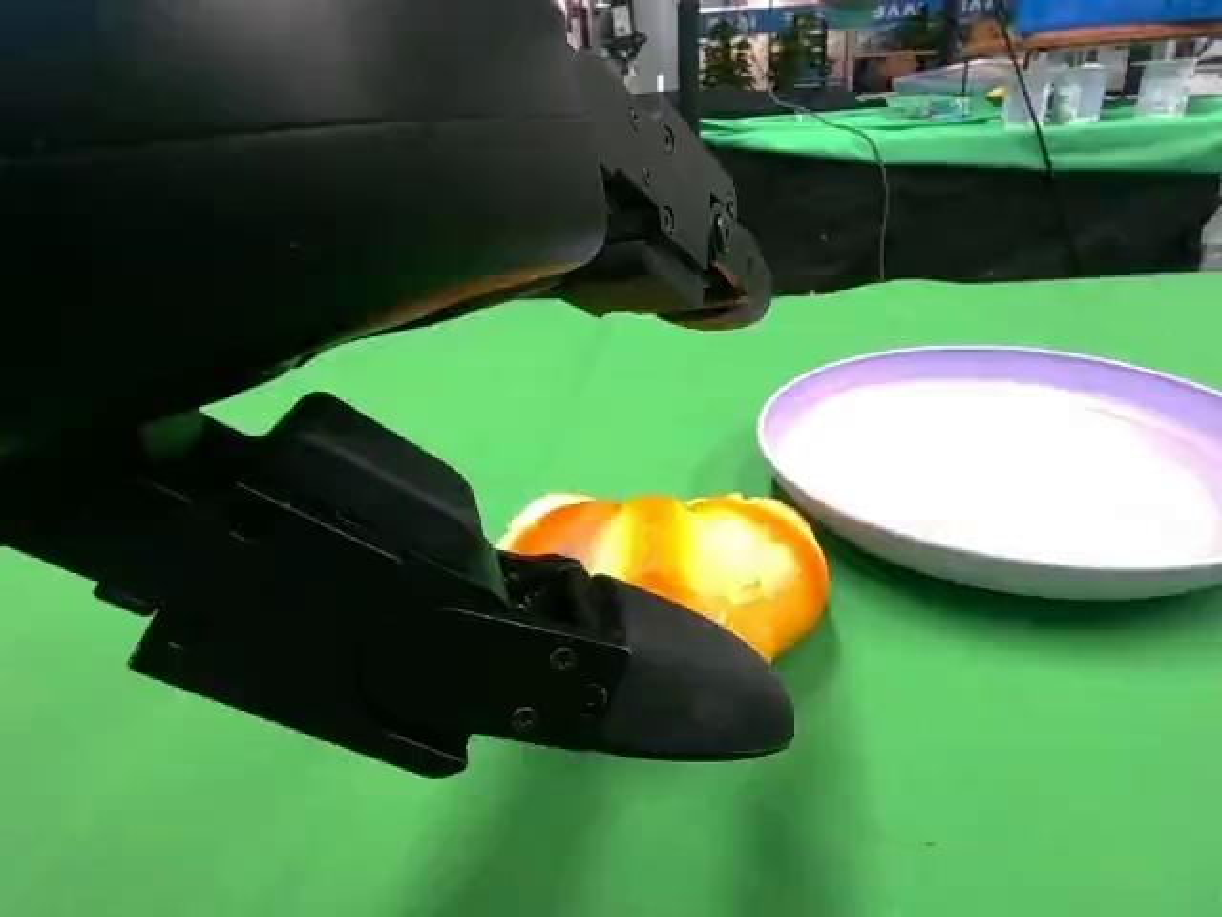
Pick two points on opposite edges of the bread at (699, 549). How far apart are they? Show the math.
Real size ≈ 8.7 cm
Opposite edges: (567, 493), (827, 604)
Size in pixels = √((827 - 567)² + (604 - 493)²) = 283 px
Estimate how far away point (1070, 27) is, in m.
0.92
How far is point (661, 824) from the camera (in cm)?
17.9
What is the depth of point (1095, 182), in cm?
85.8
